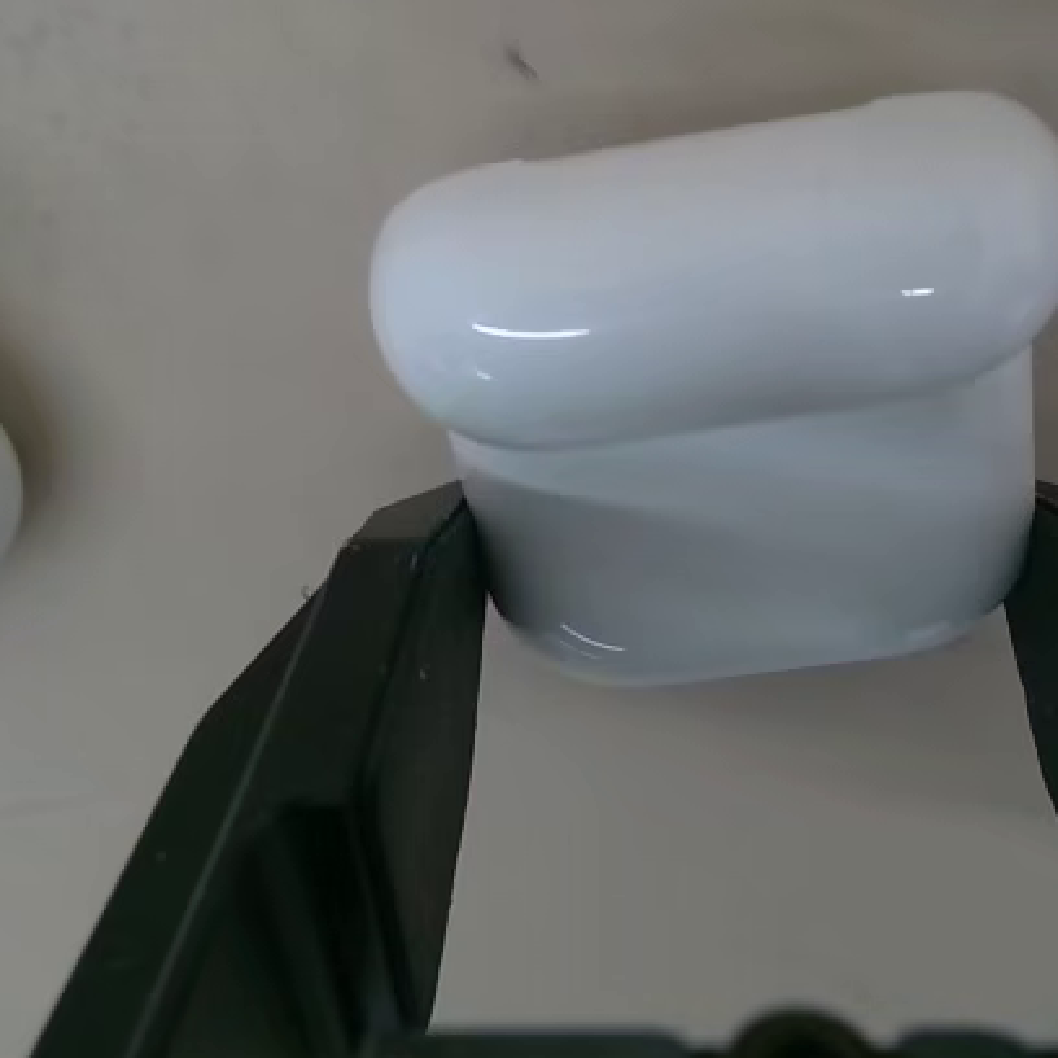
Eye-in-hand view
> Can you estimate how wide the white case actually is? Answer in a sentence.
I'd put it at 4.7 cm.
> How far off is the white case from whoever took this picture? Answer in a sentence.
That's 7.4 cm.
